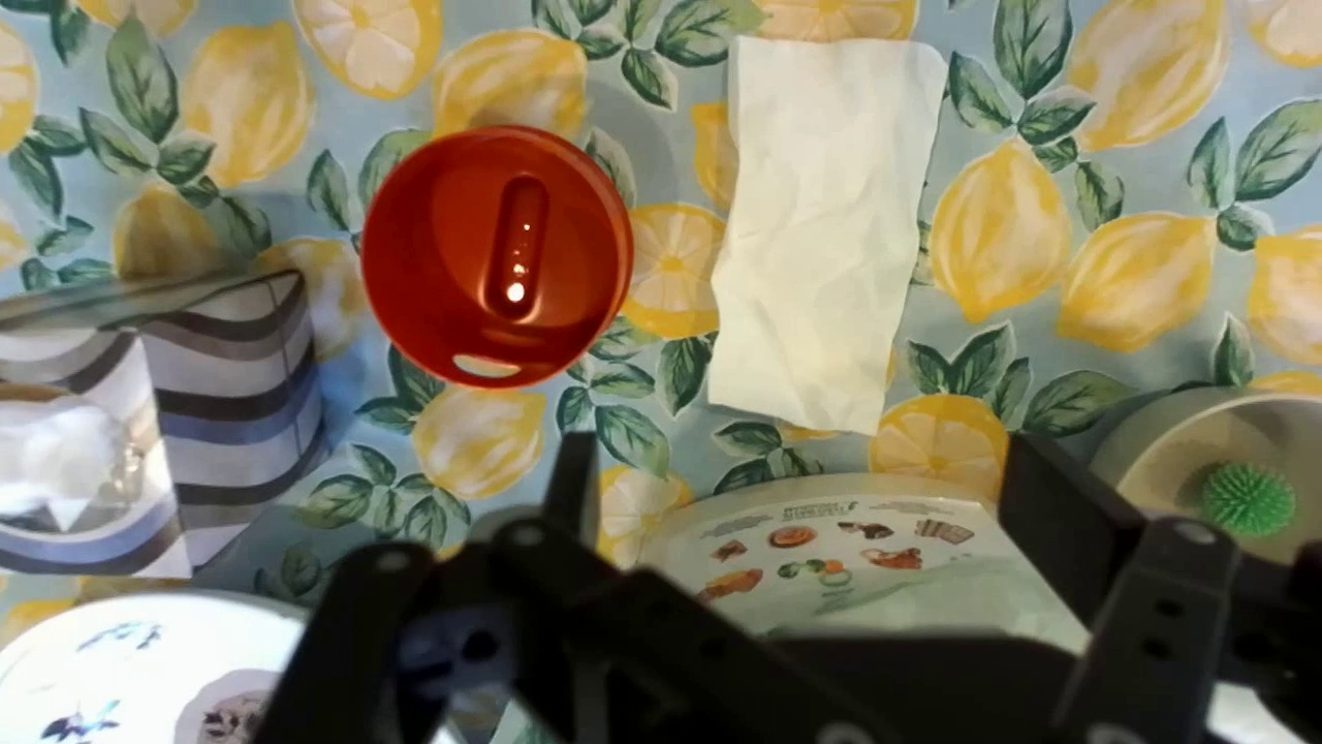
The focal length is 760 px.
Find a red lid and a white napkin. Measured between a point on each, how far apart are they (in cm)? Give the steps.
Red lid: pixel (498, 239), depth ≈ 39.5 cm
White napkin: pixel (832, 101), depth ≈ 36.1 cm
Gap in the image plane ≈ 17.8 cm
Depth gap = 39.5 - 36.1 = 3.4 cm
Distance = √(gap in the image plane² + depth gap²) = √(17.8² + 3.4²) = 18.1 cm
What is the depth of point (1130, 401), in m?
0.413
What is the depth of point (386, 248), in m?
0.360
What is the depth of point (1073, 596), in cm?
13.3
